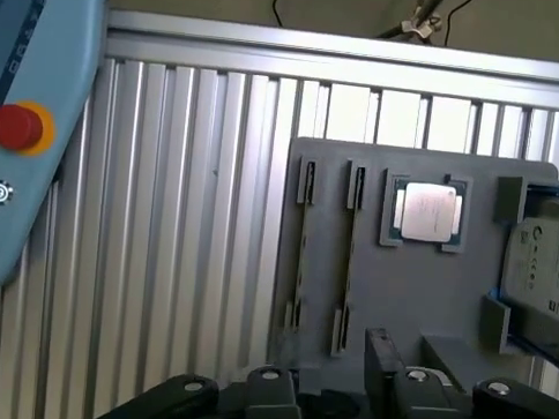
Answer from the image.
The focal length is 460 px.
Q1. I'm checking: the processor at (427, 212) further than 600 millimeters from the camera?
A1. Nope

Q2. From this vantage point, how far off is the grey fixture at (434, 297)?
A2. 349 millimeters

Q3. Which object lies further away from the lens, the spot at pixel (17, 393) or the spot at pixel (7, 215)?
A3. The spot at pixel (17, 393)

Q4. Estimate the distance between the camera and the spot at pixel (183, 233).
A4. 362 millimeters

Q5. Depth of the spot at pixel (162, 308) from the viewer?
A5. 364 millimeters

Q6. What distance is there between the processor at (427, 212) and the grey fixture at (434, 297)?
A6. 69 millimeters

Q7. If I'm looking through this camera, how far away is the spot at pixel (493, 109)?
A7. 348 millimeters

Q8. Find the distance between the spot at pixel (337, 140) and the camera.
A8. 346 millimeters

